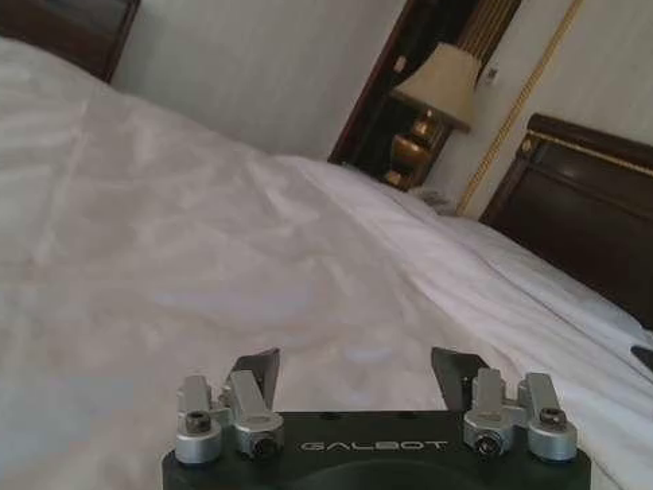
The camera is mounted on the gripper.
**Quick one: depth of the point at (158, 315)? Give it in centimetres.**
44.4 cm

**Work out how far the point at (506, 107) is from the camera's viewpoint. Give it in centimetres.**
246.4 cm

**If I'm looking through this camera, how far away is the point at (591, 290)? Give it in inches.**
73.9 in

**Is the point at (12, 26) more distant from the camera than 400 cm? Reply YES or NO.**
NO

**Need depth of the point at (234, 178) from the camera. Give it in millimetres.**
1068 mm

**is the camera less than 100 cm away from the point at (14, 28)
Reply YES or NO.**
NO

